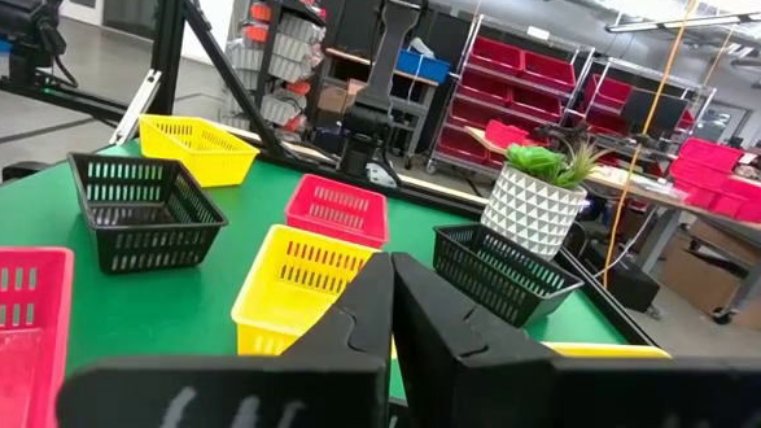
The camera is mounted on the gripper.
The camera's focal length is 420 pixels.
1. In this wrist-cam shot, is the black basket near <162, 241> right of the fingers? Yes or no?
no
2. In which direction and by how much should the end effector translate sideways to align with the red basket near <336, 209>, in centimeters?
left by 3 cm
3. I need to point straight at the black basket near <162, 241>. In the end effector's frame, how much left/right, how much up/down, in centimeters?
left by 16 cm, down by 10 cm
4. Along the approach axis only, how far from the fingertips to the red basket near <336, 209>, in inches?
17 in
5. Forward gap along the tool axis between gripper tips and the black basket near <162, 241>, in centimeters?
21 cm
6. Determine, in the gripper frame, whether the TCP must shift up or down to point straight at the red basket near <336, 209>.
down
